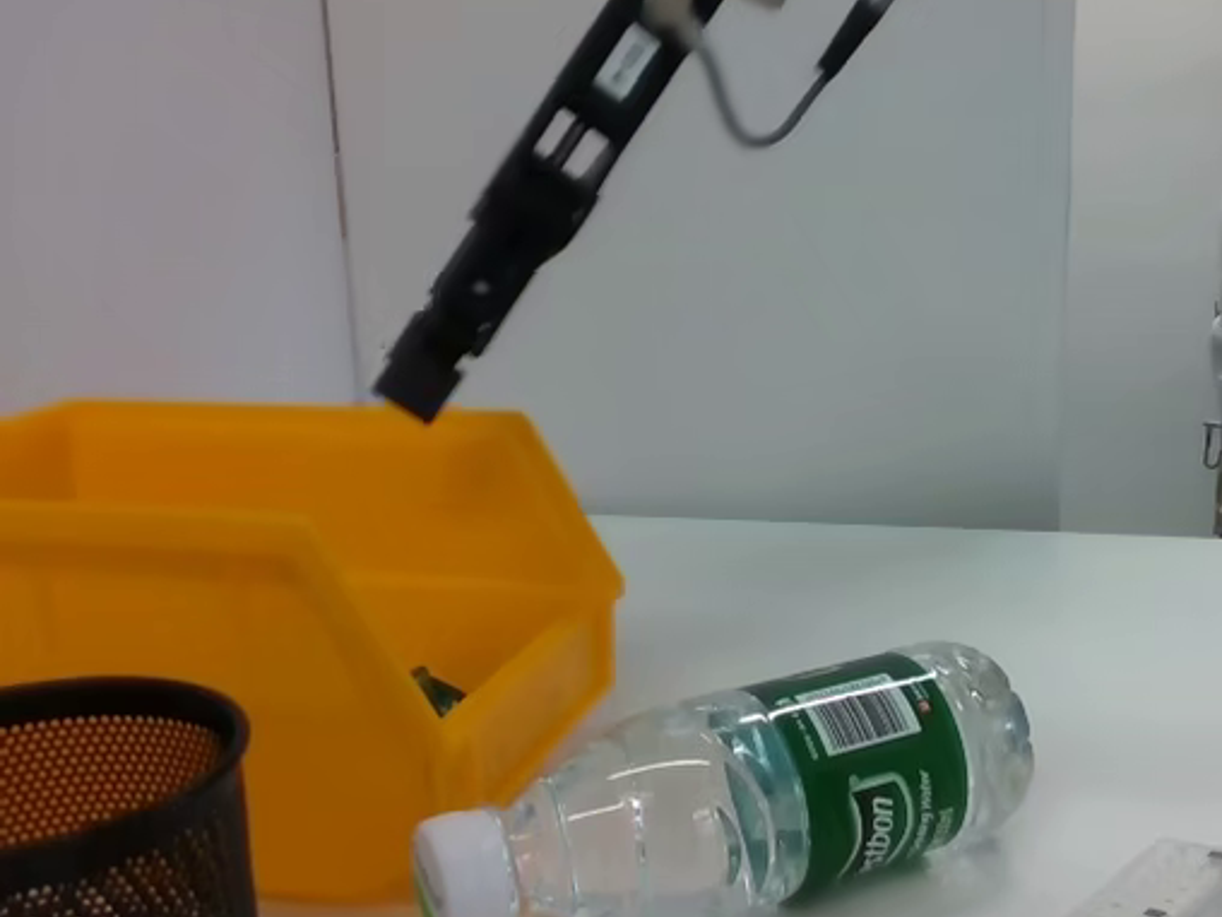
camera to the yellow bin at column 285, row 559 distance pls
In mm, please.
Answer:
389
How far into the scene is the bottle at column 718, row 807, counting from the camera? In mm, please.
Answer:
386
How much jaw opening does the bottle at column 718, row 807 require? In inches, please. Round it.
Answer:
2
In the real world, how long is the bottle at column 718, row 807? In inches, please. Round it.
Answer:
7
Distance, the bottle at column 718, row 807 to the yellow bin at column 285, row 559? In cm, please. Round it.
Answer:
13
